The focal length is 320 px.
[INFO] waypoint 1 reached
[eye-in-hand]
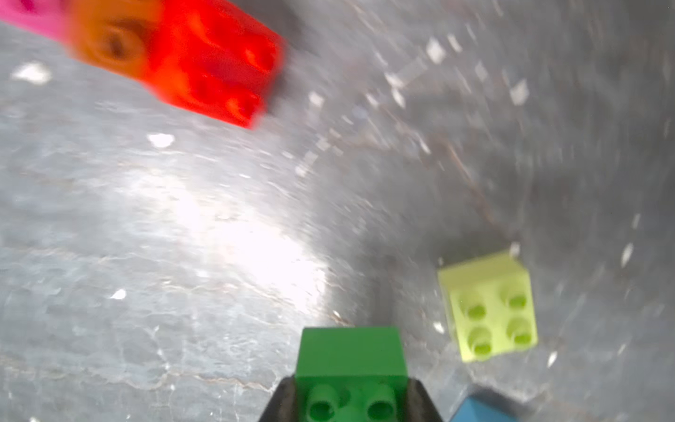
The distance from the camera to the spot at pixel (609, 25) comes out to 11.2cm.
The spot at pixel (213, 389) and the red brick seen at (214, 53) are 14.6cm apart.
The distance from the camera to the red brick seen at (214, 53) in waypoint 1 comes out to 9.5cm.
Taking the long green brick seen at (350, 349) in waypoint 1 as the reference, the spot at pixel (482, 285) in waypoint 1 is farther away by 2.7cm.
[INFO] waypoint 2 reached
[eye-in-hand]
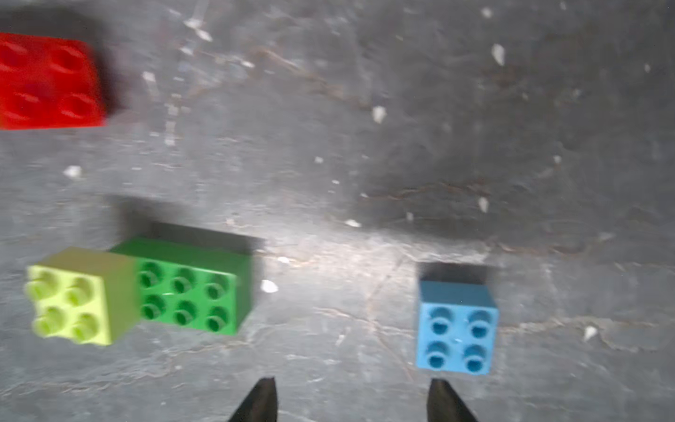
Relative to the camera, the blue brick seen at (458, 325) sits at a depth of 13.3cm.
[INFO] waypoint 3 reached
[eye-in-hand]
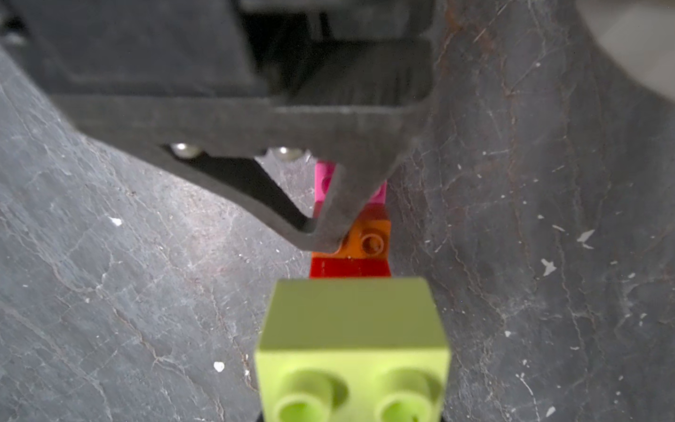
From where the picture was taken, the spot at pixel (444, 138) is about 15.0cm away.
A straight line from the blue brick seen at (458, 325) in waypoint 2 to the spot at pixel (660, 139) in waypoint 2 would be 10.6cm long.
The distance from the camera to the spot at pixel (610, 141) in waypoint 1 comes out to 12.2cm.
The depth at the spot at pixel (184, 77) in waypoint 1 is 9.3cm.
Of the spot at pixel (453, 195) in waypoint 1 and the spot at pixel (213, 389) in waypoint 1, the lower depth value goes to the spot at pixel (453, 195) in waypoint 1.
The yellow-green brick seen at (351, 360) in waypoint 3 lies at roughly 5.9cm from the camera.
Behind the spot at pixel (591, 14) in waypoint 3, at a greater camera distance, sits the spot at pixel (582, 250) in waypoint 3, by 10.8cm.
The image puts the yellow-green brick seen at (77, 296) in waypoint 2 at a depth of 13.9cm.
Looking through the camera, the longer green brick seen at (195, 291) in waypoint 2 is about 15.2cm away.
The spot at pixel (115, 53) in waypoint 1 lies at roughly 9.4cm from the camera.
